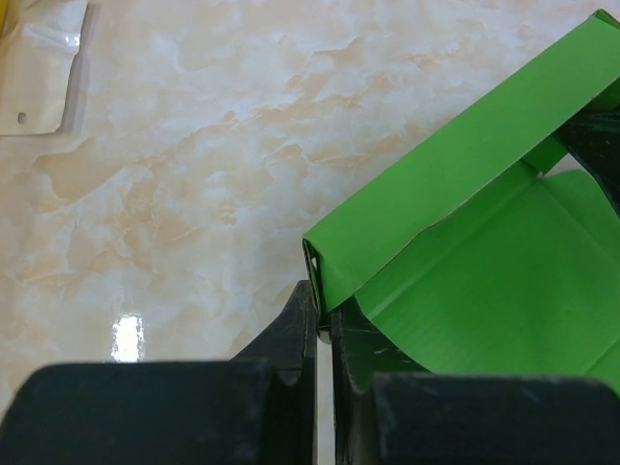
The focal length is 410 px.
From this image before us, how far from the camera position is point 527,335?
0.585 ft

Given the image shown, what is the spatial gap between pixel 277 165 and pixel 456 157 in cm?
10.6

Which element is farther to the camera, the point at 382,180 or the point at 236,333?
the point at 236,333

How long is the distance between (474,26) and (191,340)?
21.8 cm

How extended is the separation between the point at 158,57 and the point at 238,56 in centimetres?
4.2

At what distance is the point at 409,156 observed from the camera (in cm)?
11.8

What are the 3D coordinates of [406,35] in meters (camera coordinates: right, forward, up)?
(0.052, 0.218, 0.106)

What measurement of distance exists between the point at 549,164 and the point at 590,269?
0.053m

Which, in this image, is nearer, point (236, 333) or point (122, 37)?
point (236, 333)

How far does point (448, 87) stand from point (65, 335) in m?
0.223

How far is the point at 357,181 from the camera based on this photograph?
0.661 ft

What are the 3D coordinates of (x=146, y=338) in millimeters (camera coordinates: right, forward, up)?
(-74, 187, -48)

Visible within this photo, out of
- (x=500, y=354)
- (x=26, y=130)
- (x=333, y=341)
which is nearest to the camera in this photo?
(x=333, y=341)

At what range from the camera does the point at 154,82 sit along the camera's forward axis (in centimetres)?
21.3

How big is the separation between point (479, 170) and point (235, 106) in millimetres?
138

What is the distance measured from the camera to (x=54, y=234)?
19.7cm

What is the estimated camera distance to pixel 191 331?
18.7 cm

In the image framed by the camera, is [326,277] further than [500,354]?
No

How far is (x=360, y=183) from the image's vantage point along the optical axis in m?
0.201

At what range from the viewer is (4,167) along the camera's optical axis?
20.4cm

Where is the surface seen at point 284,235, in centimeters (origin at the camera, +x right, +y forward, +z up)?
(-1.2, 19.6, -0.2)

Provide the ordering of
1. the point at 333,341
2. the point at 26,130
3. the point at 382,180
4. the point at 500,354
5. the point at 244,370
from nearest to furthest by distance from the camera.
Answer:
the point at 244,370 < the point at 333,341 < the point at 382,180 < the point at 500,354 < the point at 26,130

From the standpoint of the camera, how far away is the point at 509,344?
0.582 feet
